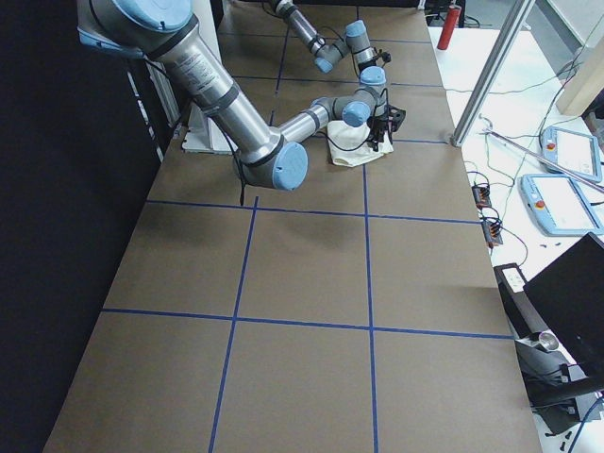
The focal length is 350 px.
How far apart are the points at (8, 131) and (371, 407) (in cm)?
103.5
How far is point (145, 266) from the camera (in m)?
1.117
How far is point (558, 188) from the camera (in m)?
1.423
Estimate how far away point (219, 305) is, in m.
1.040
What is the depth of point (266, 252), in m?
1.148
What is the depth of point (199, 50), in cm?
63.2
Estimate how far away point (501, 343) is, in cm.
97.6
